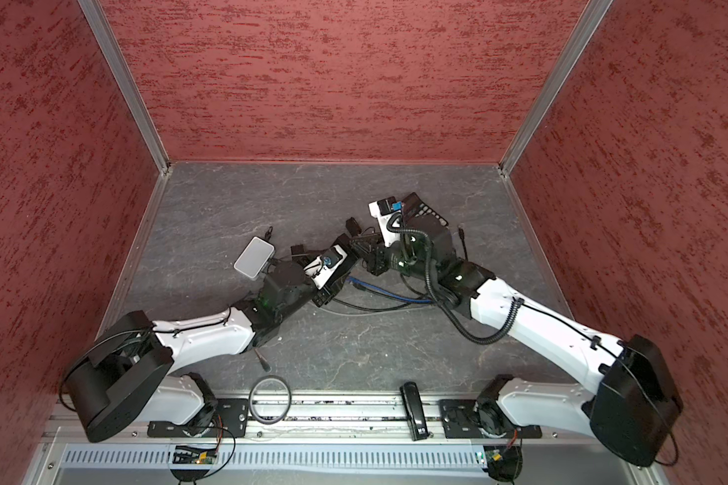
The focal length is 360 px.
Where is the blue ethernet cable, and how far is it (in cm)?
(373, 287), 94.7 cm
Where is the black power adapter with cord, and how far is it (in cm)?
(278, 262), 98.5 cm
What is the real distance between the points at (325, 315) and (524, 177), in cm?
81.1
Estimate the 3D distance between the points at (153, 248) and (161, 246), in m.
0.023
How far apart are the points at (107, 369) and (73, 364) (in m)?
0.044
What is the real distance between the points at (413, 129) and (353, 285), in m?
0.543
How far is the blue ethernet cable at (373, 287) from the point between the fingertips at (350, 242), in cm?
22.7
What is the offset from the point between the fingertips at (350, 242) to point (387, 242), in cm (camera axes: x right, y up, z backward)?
6.4, 1.1, 9.4
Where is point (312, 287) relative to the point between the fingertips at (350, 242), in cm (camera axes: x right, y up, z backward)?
-8.2, -8.5, 6.0
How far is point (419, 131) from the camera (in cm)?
116.8
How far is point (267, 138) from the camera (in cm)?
118.4
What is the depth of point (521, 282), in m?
0.972
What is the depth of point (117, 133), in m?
1.004
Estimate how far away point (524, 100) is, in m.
1.087
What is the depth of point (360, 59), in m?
0.970
